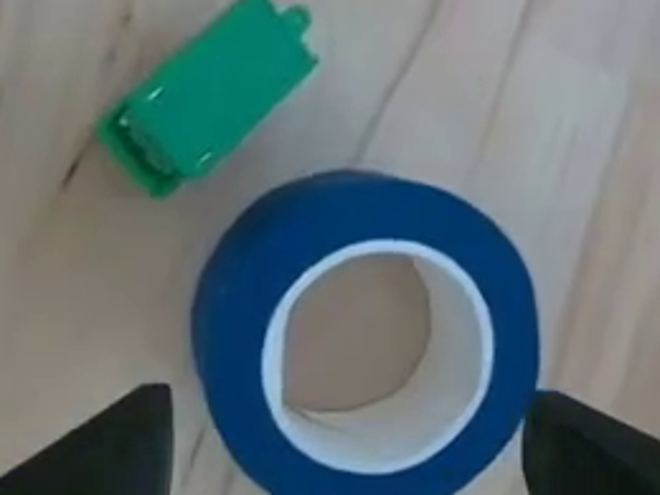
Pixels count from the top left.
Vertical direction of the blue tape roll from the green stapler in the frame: down
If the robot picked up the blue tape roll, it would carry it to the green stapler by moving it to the left in the frame.
